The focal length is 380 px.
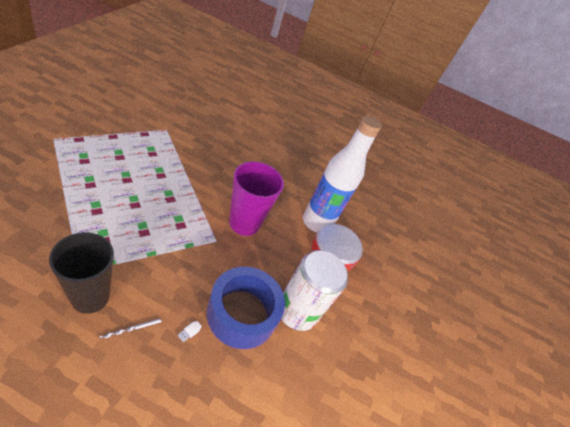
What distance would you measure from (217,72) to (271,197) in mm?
552

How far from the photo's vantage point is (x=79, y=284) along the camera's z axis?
16.36 inches

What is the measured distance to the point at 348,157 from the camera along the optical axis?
23.36 inches

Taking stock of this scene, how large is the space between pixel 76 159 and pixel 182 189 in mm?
194

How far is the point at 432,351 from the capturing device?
0.610 m

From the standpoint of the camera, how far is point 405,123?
107.2 cm

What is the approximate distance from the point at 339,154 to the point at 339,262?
0.615 feet

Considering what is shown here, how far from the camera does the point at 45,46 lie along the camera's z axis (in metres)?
0.843

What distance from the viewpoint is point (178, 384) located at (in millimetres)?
467

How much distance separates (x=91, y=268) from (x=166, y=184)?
0.225m

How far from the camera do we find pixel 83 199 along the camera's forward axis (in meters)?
0.602

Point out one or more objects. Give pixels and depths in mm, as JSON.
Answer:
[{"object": "can", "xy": [338, 244], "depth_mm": 654}, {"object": "cup", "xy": [81, 264], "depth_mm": 483}]

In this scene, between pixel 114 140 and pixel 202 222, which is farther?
pixel 114 140

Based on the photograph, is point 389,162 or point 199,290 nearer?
point 199,290

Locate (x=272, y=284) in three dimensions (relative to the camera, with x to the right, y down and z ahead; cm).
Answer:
(-1.9, 10.3, 54.7)

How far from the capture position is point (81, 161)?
2.144ft

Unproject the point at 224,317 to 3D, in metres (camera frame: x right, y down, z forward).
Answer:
(-0.080, 0.136, 0.493)

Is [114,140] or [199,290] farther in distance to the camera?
[114,140]
